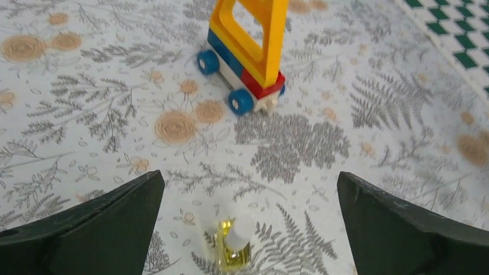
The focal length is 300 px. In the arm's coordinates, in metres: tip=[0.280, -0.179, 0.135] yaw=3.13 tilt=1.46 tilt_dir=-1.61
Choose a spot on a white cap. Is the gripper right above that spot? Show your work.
White cap: pixel (240, 231)
Going straight down, the gripper lands at: (221, 233)
Offset right in the picture: about 0.009 m
Offset up in the picture: about -0.007 m
Picture right, in the arm's axes = (cos(yaw), sin(yaw)) = (cos(3.13), sin(3.13)) = (-1.000, 0.012)
Picture up, in the arm's axes = (-sin(yaw), cos(yaw)) = (-0.012, -1.000)
Move = offset right * picture right + offset up * picture up = 0.009 * (-1.000, 0.012) + (-0.007) * (-0.012, -1.000) = (-0.009, 0.007) m
Target = tip + move = (0.280, -0.179) + (-0.009, 0.007) = (0.271, -0.172) m
Distance to move = sqrt((-0.009)^2 + 0.007^2) = 0.011 m
Lined up (within 0.02 m)? 0.011 < 0.02, so yes
